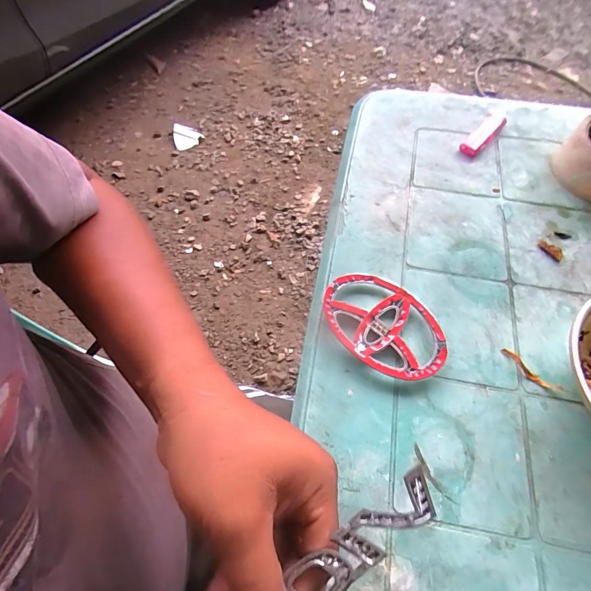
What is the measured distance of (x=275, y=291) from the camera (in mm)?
1123

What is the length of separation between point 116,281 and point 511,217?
1.291 feet

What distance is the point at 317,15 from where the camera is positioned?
221.5cm

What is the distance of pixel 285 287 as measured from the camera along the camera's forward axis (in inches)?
44.35

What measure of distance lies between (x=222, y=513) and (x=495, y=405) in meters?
0.238

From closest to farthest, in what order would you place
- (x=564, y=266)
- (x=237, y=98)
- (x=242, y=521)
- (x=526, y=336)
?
(x=242, y=521) → (x=526, y=336) → (x=564, y=266) → (x=237, y=98)

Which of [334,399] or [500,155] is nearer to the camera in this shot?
[334,399]

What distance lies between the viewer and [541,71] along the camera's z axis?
70.03 inches

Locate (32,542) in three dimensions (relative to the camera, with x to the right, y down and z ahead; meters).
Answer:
(-0.149, 0.140, 0.199)

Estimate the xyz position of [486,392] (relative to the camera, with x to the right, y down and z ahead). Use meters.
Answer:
(0.162, 0.082, 0.299)

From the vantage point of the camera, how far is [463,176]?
0.411 m

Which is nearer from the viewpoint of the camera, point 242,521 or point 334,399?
point 242,521

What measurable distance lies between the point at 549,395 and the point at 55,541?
37.9 centimetres

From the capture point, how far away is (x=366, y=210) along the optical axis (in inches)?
15.08

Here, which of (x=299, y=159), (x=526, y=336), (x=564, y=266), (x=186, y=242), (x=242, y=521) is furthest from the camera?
(x=299, y=159)

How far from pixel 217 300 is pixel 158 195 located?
487mm

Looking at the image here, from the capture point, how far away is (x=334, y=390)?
0.299 metres

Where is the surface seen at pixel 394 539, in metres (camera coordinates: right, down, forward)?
(0.070, 0.173, 0.250)

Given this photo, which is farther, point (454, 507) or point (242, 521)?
point (454, 507)

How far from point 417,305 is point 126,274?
24.7 cm

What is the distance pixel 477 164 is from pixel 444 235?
120 mm

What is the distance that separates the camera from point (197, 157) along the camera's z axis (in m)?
1.385

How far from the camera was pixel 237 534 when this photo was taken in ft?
0.540
